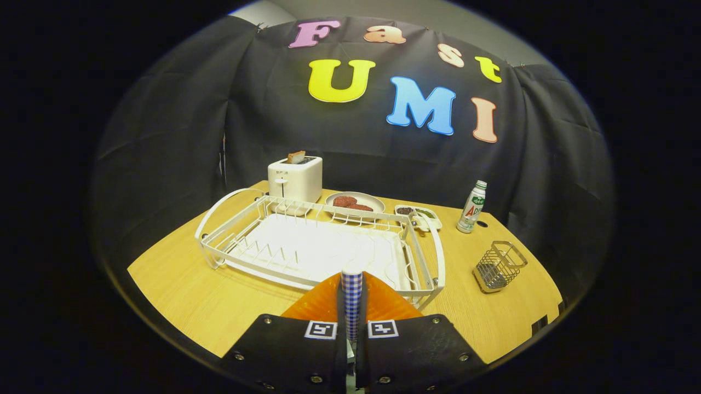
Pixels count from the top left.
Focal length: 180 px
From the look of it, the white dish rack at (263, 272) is twenty-two centimetres from the camera.
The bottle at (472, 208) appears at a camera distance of forty-nine centimetres.
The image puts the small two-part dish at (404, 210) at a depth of sixty-two centimetres.
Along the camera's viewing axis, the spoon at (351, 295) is ten centimetres out.
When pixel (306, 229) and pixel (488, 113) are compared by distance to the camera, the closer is pixel (306, 229).
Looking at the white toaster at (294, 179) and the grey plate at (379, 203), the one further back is the grey plate.
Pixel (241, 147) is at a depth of seventy-three centimetres.
